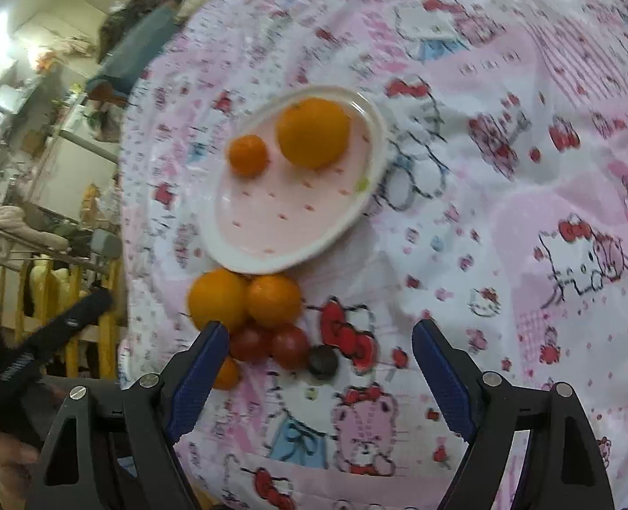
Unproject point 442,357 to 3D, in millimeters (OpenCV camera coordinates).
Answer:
(44, 35, 84)

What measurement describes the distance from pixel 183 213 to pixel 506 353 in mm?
342

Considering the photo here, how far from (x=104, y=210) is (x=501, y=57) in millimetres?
2176

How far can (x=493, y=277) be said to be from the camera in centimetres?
13.5

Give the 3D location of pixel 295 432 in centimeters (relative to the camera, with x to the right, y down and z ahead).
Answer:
(-1.4, 12.8, 17.2)

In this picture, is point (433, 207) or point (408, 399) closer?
point (408, 399)

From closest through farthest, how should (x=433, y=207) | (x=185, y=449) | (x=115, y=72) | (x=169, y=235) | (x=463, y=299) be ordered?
(x=463, y=299), (x=433, y=207), (x=185, y=449), (x=169, y=235), (x=115, y=72)

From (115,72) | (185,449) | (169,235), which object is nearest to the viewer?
(185,449)

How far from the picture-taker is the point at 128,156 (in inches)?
16.59

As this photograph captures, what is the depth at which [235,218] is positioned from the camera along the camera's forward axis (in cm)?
27.1

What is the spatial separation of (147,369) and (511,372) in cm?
35.0

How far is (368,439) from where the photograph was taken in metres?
0.144

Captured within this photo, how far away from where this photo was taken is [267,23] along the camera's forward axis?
348 mm

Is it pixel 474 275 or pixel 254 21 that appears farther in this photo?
pixel 254 21

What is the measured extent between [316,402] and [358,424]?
0.036 m

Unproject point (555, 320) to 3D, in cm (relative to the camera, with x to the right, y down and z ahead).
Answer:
(13.3, 3.7, 10.8)

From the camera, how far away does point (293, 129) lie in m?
0.209

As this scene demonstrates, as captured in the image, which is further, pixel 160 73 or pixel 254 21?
pixel 160 73

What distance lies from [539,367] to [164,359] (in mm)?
332

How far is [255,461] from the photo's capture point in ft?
0.568

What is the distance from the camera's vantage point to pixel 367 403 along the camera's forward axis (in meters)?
0.157

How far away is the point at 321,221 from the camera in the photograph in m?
0.223

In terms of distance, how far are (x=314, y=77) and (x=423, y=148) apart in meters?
0.174
